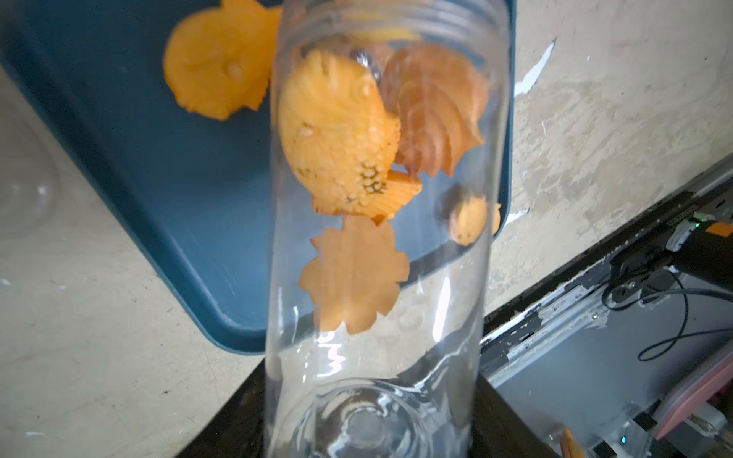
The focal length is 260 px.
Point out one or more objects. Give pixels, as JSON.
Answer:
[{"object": "jar", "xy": [380, 277]}, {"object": "cookies", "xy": [336, 134]}]

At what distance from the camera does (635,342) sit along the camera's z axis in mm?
399

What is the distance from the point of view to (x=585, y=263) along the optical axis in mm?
284

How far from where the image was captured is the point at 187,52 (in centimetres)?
9.8

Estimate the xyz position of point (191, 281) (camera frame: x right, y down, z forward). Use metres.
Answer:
(-0.099, 0.030, 0.147)

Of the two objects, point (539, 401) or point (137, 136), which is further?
point (539, 401)

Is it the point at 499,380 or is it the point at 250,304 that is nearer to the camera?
the point at 250,304

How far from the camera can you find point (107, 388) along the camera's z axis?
0.161 metres

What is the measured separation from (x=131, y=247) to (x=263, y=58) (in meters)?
0.115

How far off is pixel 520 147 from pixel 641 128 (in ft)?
0.452

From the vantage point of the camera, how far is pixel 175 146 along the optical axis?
0.402 ft

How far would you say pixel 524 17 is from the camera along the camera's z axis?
157mm

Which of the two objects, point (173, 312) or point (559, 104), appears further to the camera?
point (559, 104)

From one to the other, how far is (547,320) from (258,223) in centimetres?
32.8

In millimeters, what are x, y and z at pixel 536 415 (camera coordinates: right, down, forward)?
(255, 264, 380)

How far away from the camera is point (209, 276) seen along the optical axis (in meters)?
0.151

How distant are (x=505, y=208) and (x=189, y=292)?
21.4cm

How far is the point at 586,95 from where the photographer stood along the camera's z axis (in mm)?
195
